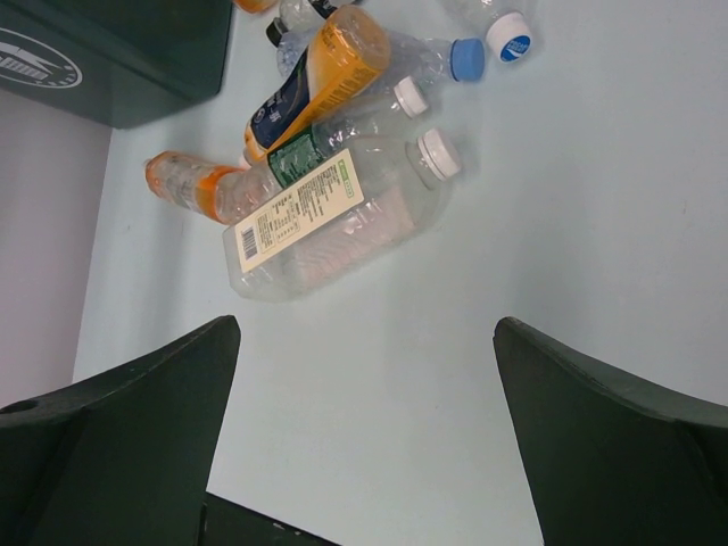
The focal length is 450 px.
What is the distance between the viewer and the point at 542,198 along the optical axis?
345 millimetres

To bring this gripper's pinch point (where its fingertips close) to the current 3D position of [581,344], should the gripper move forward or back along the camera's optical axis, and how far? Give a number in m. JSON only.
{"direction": "forward", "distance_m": 0.164}

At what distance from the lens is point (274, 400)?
46.3 centimetres

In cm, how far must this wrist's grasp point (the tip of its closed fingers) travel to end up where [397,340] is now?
25.0

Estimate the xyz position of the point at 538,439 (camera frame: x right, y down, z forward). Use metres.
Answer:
(0.042, 0.041, 0.111)

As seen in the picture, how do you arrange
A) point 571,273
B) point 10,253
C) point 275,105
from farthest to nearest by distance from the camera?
point 10,253, point 275,105, point 571,273

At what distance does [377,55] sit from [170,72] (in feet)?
1.00

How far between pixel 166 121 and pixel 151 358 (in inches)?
26.29

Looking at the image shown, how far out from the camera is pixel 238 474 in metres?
0.47

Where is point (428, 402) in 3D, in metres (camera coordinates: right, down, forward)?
(0.049, 0.105, 0.370)

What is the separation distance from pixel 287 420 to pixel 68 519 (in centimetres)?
39.6

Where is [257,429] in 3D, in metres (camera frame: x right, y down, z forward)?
(-0.118, 0.163, 0.470)

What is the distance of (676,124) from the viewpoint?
30.3 cm

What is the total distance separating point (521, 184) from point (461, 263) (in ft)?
0.26

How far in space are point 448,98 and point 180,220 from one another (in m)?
0.40

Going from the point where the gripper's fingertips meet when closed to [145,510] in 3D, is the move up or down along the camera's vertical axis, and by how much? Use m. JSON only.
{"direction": "down", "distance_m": 0.031}

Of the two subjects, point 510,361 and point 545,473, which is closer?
point 545,473

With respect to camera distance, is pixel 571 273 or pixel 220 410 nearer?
pixel 220 410

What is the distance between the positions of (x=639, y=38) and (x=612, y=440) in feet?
1.18

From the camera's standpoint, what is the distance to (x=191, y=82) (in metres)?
0.56

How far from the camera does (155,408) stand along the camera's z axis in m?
0.09

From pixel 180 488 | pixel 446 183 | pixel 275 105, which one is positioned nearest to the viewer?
pixel 180 488

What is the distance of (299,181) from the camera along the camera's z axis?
379 millimetres

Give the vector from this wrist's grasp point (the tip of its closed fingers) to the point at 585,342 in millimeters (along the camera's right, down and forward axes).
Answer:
(154, 31, 163)

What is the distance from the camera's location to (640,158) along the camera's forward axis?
12.26 inches

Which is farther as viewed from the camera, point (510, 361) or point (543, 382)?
point (510, 361)

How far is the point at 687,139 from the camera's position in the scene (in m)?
0.30
